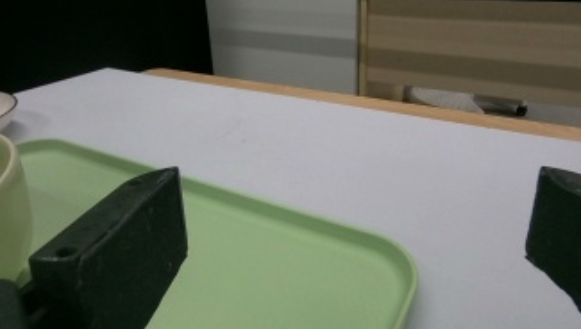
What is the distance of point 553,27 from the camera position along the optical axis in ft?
3.632

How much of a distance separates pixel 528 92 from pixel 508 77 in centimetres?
8.0

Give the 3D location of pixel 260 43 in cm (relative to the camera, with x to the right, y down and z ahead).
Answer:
(-12.5, -50.9, 164.6)

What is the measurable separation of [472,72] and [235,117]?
1133 mm

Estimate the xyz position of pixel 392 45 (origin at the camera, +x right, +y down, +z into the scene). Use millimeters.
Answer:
(376, -438, 1397)

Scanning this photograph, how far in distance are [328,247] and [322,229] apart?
0.043ft

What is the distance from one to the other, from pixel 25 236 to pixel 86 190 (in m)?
0.136

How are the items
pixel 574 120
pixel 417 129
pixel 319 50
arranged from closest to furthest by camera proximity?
pixel 417 129
pixel 319 50
pixel 574 120

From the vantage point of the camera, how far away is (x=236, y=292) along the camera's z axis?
21.2 centimetres

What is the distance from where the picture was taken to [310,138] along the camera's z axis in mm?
384

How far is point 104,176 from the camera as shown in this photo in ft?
1.107

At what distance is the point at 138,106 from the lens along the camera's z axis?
0.499 meters

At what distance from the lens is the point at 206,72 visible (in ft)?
5.323

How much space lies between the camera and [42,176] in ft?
1.130

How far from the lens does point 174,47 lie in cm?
143.4

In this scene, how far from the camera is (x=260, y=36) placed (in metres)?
1.632

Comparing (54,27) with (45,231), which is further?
(54,27)

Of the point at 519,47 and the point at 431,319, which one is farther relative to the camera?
the point at 519,47

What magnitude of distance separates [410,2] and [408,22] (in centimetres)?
6.6

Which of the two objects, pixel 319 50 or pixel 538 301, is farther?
pixel 319 50

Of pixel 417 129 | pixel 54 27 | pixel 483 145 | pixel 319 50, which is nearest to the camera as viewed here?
pixel 483 145

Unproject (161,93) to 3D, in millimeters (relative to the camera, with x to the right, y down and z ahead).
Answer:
(-173, -96, 541)

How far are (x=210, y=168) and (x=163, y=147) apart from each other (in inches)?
2.88
